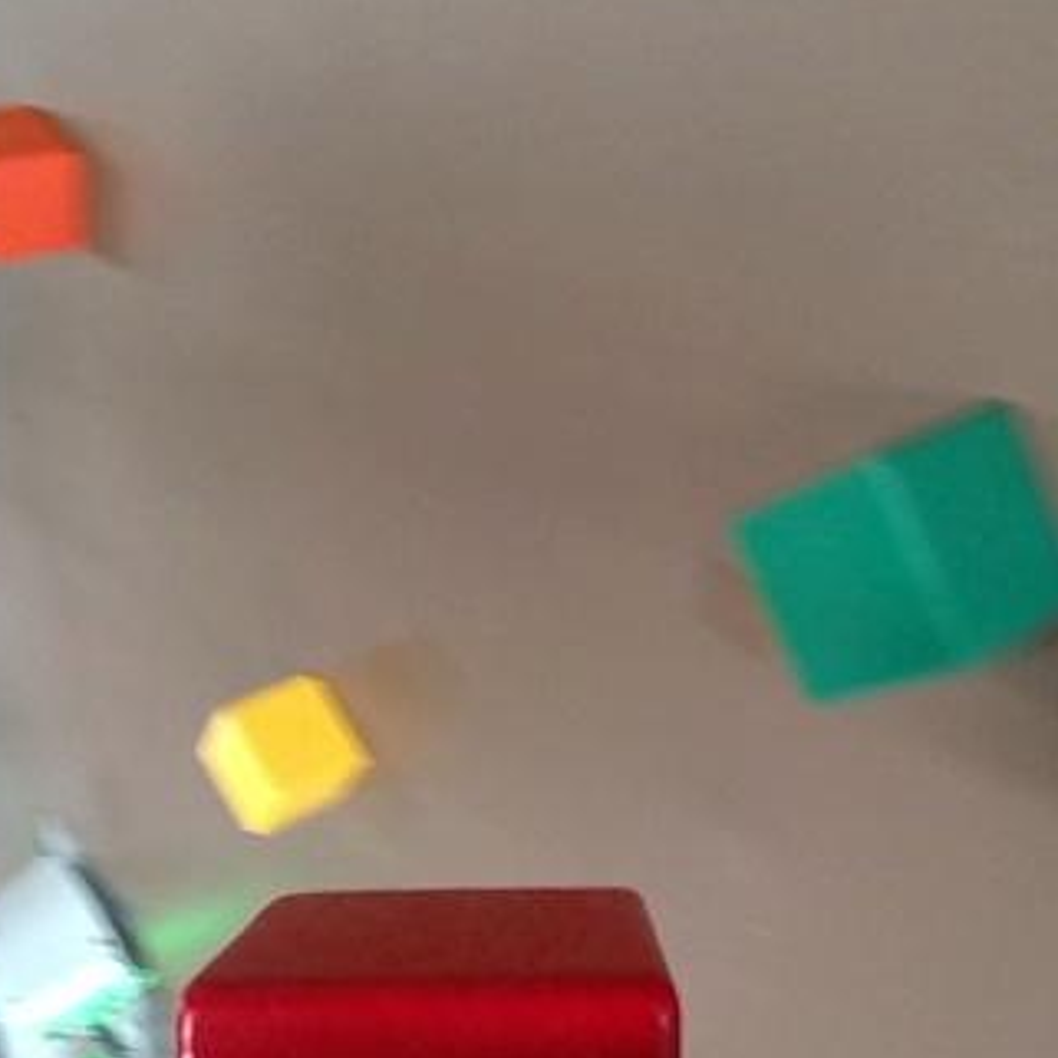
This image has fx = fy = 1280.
(1) In a mirrored copy of this image, which would be further right, the yellow cube @ (281, 749) or the green cube @ (911, 565)?
A: the green cube
B: the yellow cube
Solution: B
(2) Which way does the green cube @ (911, 565) slide in the picture if it's pulled away from the orange cube @ (11, 173), left or right?
A: right
B: left
Solution: A
(3) To bring the camera into contact with one of the orange cube @ (11, 173) or the green cube @ (911, 565), which needs less travel?
A: the green cube
B: the orange cube
Solution: A
(4) Which side edge of the frame is the yellow cube @ (281, 749) closest to: right or left?
A: left
B: right
Solution: A
(5) Flicking between left and right images of a stereo camera here, which would appear to jump less: the green cube @ (911, 565) or the yellow cube @ (281, 749)?
A: the green cube
B: the yellow cube
Solution: B
